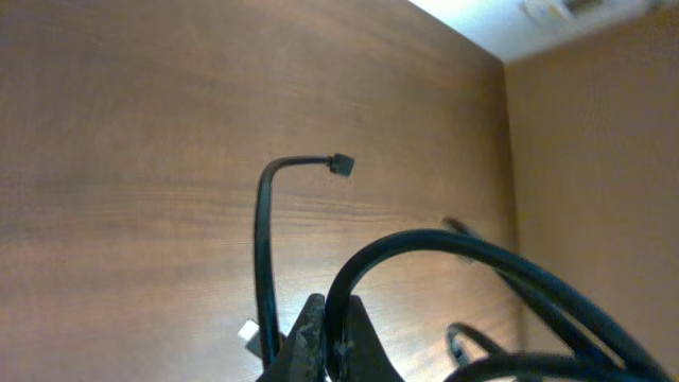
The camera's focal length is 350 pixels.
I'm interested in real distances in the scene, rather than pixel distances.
distance from point column 378, row 357 to point column 457, row 105: 75.4 centimetres
point column 543, row 333 z distance from camera: 84.0 centimetres
distance camera to point column 378, row 357: 6.2 centimetres
lens-to-point column 28, row 186 distance: 27.5 centimetres
point column 244, row 160 z distance from camera: 40.3 centimetres
point column 42, row 93 depth (from camera): 28.6 centimetres
depth at point column 457, row 105: 74.1 centimetres
point column 466, row 209 distance from lens: 72.7 centimetres
